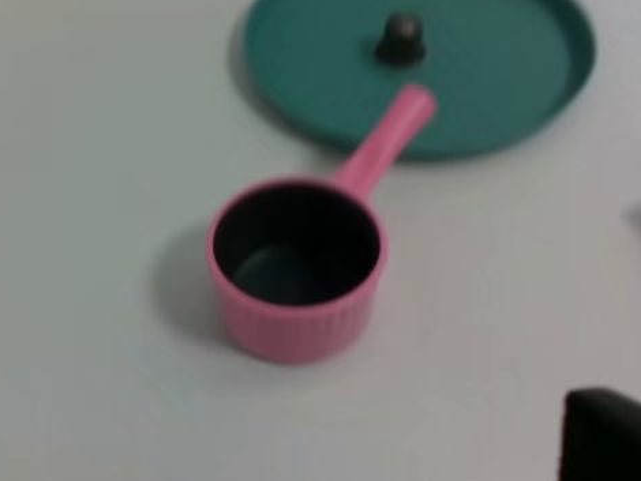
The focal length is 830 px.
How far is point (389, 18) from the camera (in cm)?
58.1
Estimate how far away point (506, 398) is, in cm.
40.9
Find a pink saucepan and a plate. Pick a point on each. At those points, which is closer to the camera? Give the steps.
Pink saucepan: pixel (297, 267), depth ≈ 46.5 cm
Plate: pixel (505, 47), depth ≈ 58.2 cm
Compare the depths: 46.5 < 58.2
Closer to the camera: pink saucepan
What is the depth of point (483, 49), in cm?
58.3
